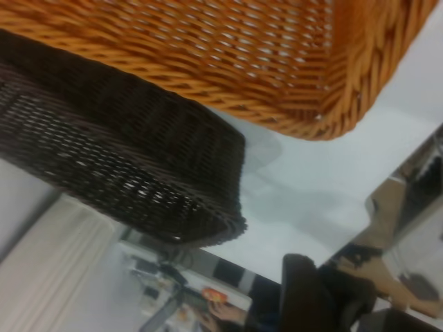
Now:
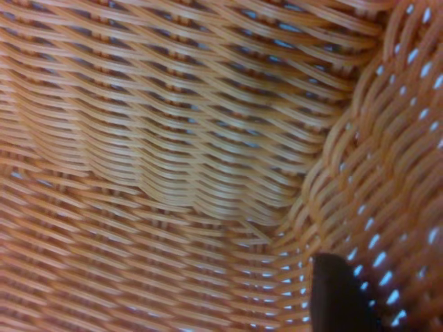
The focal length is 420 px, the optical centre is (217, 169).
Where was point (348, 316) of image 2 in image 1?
on the gripper
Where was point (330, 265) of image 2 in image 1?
on the gripper
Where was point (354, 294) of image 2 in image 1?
on the gripper
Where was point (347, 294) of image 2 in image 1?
on the gripper
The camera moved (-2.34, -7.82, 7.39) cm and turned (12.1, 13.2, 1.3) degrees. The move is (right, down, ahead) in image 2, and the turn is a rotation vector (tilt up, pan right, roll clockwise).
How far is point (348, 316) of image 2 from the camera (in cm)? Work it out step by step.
In image 1: it moves with the camera, so can't triangulate
Estimated depth: about 9.0 cm
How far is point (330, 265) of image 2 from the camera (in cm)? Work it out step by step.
In image 1: it moves with the camera, so can't triangulate
Estimated depth: about 11.3 cm
